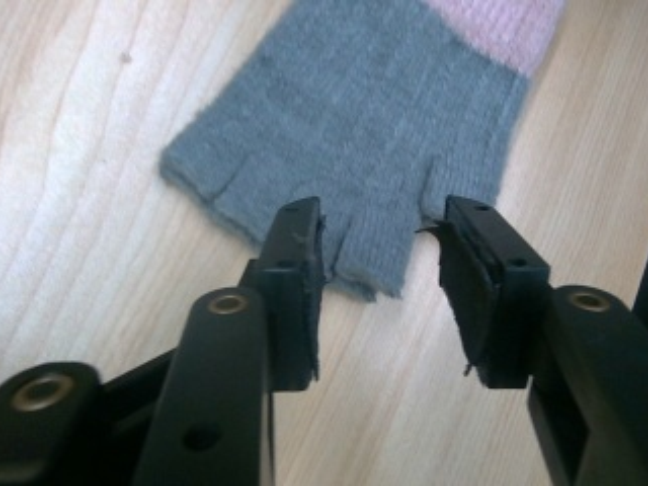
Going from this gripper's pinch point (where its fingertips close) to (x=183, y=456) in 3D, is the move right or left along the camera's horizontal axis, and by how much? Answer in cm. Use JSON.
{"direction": "left", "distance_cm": 2.8}

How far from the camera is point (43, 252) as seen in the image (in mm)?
159

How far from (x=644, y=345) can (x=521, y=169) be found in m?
0.138

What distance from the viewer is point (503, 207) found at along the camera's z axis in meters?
0.182

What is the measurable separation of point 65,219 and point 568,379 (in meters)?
0.164

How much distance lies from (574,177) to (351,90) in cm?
10.6

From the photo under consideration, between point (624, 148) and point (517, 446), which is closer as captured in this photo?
point (517, 446)

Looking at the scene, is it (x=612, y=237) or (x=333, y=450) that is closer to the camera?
(x=333, y=450)

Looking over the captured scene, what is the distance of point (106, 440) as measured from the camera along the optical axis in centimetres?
6.3

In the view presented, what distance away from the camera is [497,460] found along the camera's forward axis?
0.552 feet

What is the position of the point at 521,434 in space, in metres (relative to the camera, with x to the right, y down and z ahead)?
(0.079, 0.077, 0.170)

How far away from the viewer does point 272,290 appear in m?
0.080

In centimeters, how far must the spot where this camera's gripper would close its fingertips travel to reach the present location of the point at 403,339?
7.8

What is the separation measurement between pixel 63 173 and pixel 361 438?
0.145 meters

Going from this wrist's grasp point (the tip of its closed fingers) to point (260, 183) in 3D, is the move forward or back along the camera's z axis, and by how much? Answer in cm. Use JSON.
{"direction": "forward", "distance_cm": 6.3}

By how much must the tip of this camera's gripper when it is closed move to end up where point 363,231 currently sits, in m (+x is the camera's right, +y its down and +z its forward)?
(0.003, 0.000, 0.064)

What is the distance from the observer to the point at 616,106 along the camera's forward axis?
0.195m

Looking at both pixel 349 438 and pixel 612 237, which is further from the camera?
pixel 612 237

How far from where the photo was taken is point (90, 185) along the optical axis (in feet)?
0.537

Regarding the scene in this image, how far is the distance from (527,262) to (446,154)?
0.370 feet

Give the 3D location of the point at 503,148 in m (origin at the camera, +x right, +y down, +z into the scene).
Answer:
(0.078, -0.041, 0.185)

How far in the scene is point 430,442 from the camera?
166 millimetres

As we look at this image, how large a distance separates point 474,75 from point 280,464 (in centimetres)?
17.6

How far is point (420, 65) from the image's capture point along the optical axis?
18.5 cm

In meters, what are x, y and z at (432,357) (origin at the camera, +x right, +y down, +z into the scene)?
(0.043, 0.045, 0.170)
